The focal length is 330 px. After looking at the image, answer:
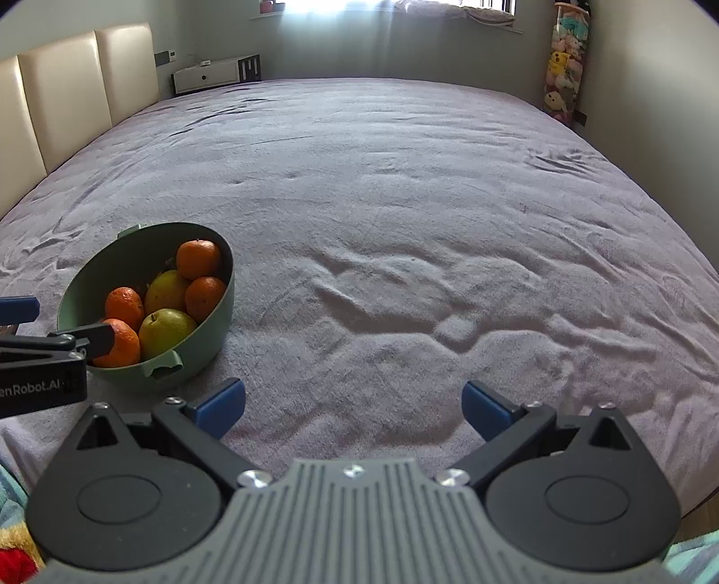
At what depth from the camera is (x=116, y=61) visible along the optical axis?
0.941 m

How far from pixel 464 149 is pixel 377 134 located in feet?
0.665

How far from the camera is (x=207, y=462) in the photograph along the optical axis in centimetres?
6.1

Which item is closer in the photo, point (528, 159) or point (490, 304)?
point (490, 304)

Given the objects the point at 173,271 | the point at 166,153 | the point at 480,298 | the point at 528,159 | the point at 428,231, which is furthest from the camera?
the point at 166,153

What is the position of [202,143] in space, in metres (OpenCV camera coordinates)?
(-0.390, -0.407, 0.733)

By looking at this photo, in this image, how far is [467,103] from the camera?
3.305 feet

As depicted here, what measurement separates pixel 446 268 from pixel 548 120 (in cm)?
110.5

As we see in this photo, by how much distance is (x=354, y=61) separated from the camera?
1815 millimetres

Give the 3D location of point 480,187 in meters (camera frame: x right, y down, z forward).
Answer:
(0.215, -0.198, 0.526)

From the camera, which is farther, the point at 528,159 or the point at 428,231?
the point at 528,159

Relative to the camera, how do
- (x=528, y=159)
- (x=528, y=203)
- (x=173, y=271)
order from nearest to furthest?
(x=173, y=271), (x=528, y=203), (x=528, y=159)

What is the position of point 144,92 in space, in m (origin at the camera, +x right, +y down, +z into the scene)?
(-1.091, -1.096, 1.243)

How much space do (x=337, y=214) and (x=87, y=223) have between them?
0.503m

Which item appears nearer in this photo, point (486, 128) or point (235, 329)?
point (235, 329)

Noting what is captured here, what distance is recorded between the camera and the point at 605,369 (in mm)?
276

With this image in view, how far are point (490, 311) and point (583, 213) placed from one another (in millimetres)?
353

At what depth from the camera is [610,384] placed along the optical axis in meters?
0.264

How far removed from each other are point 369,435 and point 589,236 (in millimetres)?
464

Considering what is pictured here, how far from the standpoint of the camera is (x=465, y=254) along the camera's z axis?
40.0 centimetres

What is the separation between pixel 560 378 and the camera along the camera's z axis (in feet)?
0.897

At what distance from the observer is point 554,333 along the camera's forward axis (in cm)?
31.2

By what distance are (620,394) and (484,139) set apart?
0.690 meters
